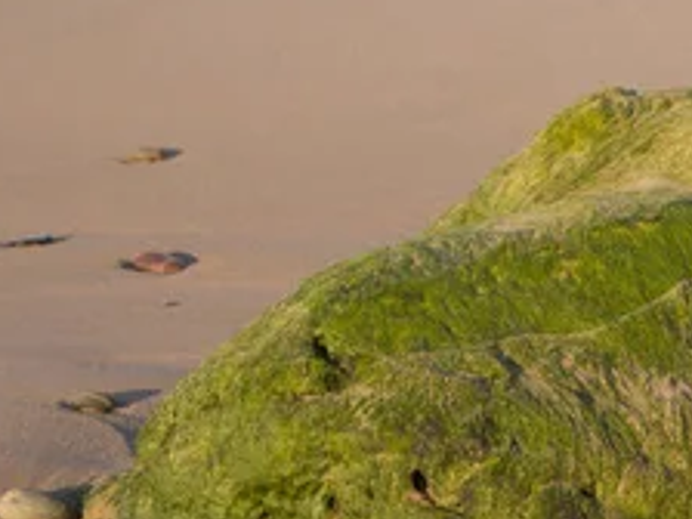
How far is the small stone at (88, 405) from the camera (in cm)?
389.1
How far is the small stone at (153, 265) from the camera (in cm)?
474.6
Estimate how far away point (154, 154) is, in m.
5.555
